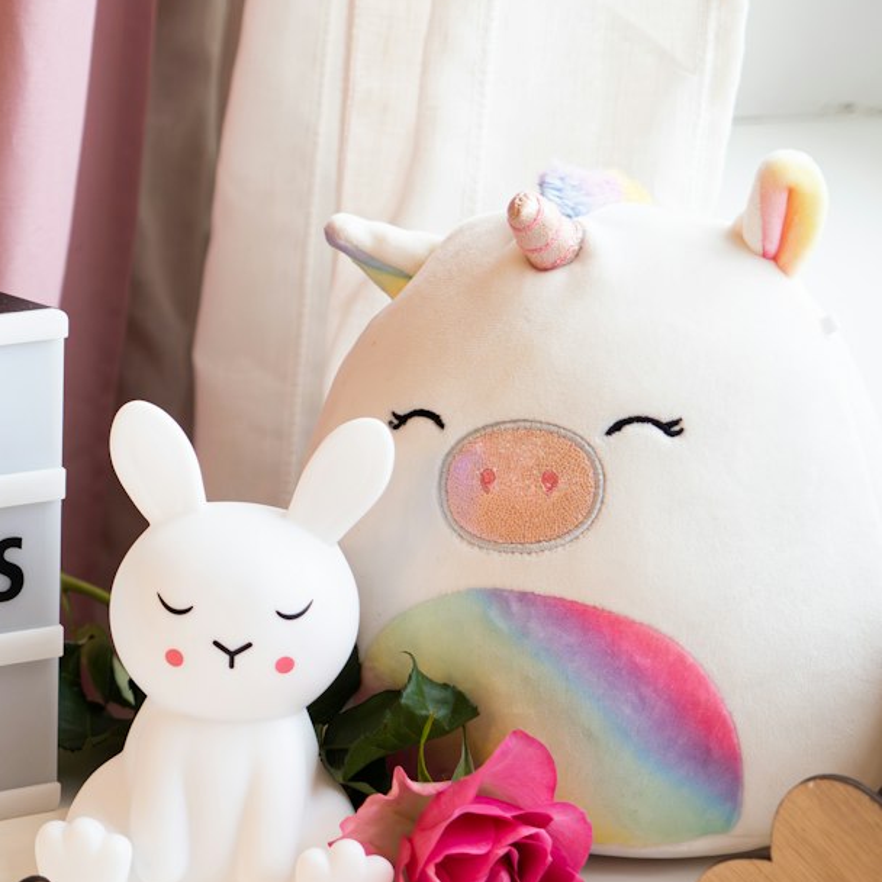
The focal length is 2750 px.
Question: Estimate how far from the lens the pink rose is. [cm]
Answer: Around 85.4 centimeters.

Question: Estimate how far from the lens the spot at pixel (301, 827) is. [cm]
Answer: Around 88.9 centimeters.

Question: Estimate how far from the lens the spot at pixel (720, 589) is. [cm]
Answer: Around 87.9 centimeters.

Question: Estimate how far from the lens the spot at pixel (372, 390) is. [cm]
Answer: Around 92.8 centimeters.

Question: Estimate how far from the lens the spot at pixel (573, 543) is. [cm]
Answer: Around 88.6 centimeters.

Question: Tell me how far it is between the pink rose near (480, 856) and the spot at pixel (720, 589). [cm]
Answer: Around 11.6 centimeters, point to point.

